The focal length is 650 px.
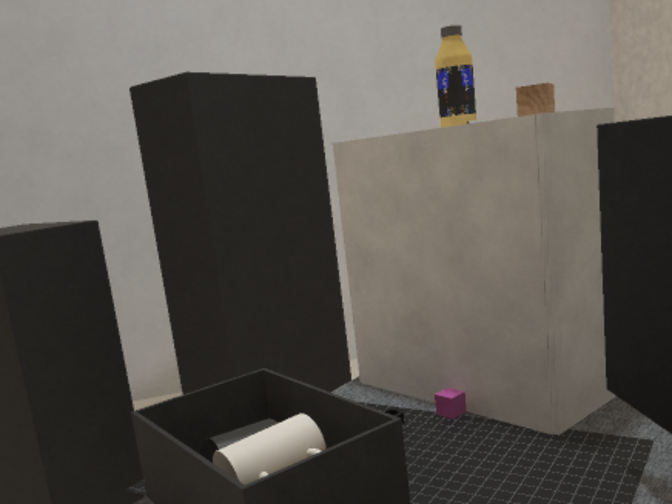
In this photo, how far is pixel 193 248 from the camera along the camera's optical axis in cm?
203.9

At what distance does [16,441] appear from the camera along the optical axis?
2.29 meters

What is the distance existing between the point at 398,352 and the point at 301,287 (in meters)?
1.22

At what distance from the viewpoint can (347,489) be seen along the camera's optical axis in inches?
26.18

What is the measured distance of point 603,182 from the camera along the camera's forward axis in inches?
28.80

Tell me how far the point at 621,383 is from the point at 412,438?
31.3 centimetres

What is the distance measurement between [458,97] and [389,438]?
50.3cm

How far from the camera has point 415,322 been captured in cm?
104.6

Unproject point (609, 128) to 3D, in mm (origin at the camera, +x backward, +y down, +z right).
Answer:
(-705, -134, 298)

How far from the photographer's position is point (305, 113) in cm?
231.3

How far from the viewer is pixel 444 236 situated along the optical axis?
3.172ft

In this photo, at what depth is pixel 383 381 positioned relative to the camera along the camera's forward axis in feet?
3.72

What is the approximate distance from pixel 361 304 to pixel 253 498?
57.2cm

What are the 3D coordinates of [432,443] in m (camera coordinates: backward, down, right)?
(-0.901, 0.271, 0.137)

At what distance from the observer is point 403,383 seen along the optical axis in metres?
1.09

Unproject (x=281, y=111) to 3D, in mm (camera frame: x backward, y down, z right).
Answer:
(-2215, -471, -183)
